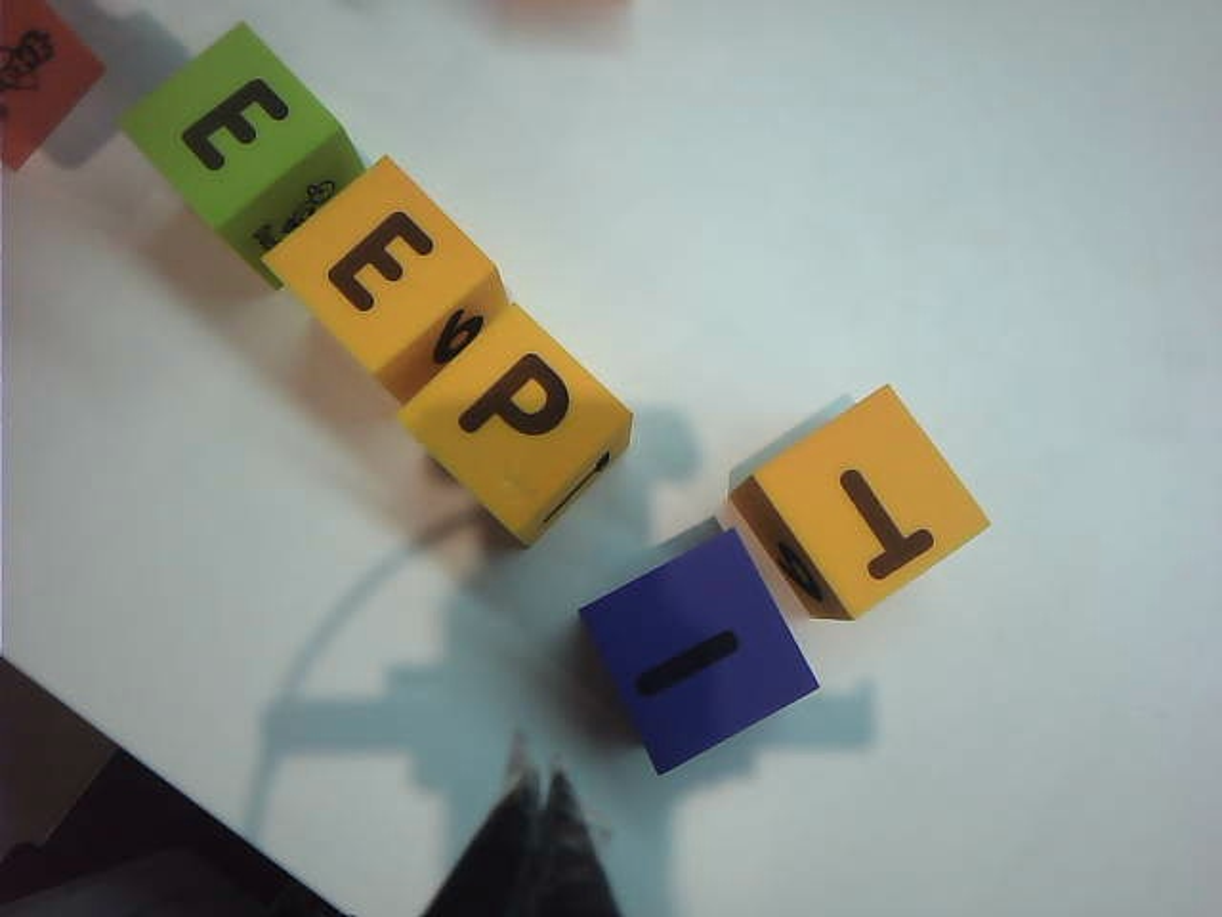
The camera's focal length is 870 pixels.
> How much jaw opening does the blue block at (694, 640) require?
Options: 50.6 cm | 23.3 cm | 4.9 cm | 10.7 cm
4.9 cm
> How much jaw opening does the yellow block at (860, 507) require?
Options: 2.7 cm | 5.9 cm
5.9 cm
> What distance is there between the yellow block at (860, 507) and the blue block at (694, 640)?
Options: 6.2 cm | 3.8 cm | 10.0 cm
6.2 cm
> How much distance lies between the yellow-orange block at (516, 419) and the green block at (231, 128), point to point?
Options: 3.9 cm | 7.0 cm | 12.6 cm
12.6 cm
